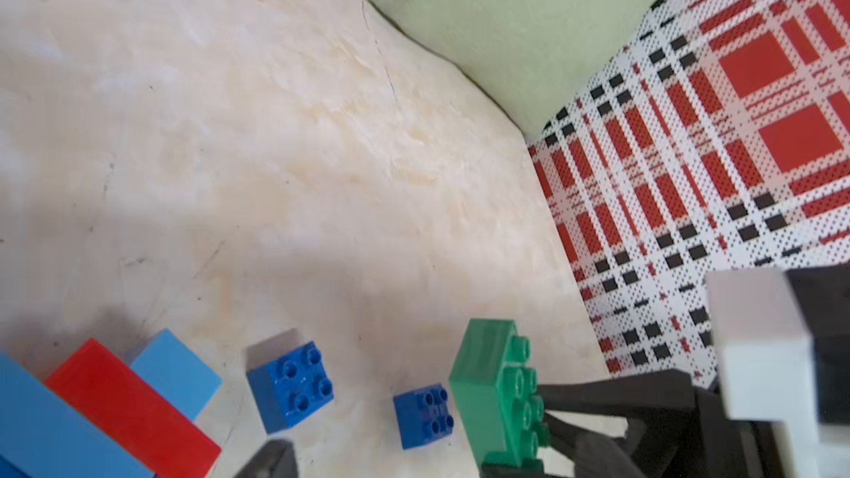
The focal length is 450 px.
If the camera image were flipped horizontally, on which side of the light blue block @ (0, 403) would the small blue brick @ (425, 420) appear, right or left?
left
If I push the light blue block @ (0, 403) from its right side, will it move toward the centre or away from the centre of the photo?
away from the centre
